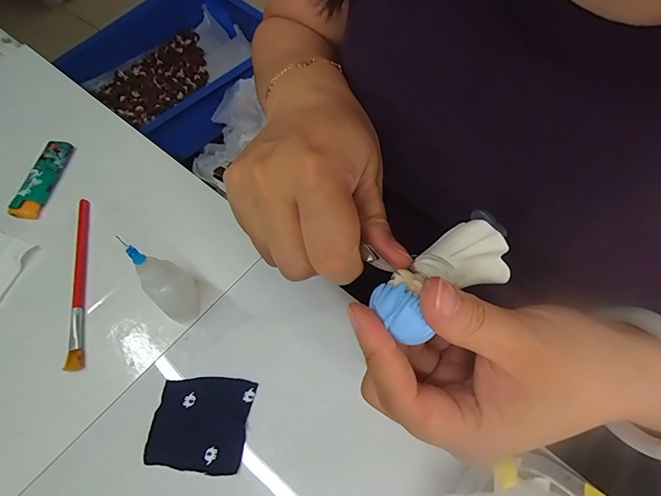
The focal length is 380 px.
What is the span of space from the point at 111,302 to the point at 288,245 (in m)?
0.20

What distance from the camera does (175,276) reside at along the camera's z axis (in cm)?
24.9

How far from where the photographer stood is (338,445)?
23.8 cm

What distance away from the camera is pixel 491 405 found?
13.6 centimetres

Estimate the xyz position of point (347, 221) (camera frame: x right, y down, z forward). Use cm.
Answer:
(0.7, -1.0, 14.3)

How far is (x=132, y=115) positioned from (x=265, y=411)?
0.96 meters

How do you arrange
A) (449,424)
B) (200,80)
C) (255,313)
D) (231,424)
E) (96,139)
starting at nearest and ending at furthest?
(449,424), (231,424), (255,313), (96,139), (200,80)

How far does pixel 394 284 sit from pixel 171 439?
0.637 feet

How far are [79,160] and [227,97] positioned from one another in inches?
21.61

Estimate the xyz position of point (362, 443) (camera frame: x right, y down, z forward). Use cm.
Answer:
(2.0, 12.2, 23.5)

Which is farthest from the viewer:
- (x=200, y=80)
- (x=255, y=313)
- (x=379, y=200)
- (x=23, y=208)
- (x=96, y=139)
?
(x=200, y=80)

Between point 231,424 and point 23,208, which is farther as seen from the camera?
point 23,208

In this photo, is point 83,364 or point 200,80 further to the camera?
point 200,80

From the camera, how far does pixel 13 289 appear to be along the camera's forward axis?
28.9cm

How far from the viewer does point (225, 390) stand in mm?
256

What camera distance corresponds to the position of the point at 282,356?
0.27 m

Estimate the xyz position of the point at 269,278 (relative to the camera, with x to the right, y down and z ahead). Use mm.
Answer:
(-47, 23, 293)

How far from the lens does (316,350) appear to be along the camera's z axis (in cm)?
26.7

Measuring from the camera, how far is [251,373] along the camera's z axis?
0.857ft

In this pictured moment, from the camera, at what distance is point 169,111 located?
0.78m

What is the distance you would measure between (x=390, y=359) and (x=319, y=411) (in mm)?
137

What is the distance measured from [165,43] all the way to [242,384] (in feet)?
3.66

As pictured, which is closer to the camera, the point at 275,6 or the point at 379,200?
the point at 379,200
